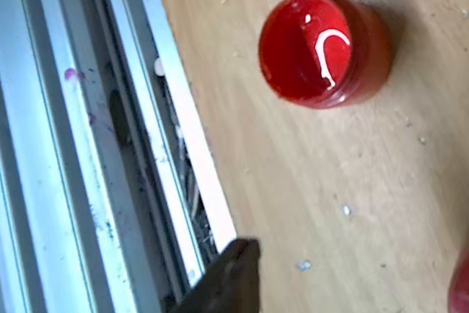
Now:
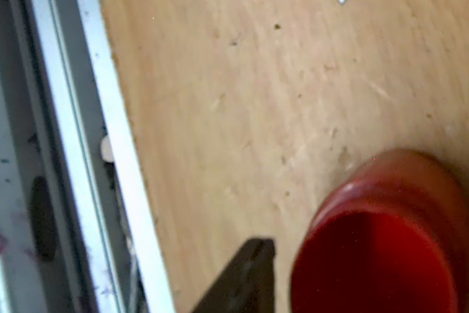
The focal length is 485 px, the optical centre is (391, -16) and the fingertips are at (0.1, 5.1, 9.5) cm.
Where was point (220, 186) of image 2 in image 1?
[229, 52]
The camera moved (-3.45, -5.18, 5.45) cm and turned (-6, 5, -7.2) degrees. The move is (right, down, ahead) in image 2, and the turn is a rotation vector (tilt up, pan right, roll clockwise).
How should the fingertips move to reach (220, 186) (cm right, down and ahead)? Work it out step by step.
Match in image 1: (229, 52)
Lens distortion: small
Without the rotation = (229, 52) rotated by (6, -5, 7.2) degrees = (178, -22)
Disparity in y = -22 - 186 = -208 px
Pixels from centre = -22 - (-16) = -6 px
Depth = (focal length * move down - pixels from centre * move ahead) / disparity = (485 * (-5.18) - (-6) * 5.45) / (-208) = (-2512.3 - (-32.7)) / (-208) = -2479.6 / (-208) = 11.9 cm
Right of the camera ≈ -4.2 cm
Down from the camera ≈ 4.6 cm
Offset = (right, down, depth) - fingertips = (-4.2, 4.6, 11.9) - (0.1, 5.1, 9.5) = (-4.3, -0.5, 2.4) cm
If I closed now, would that point be between the fingertips? no
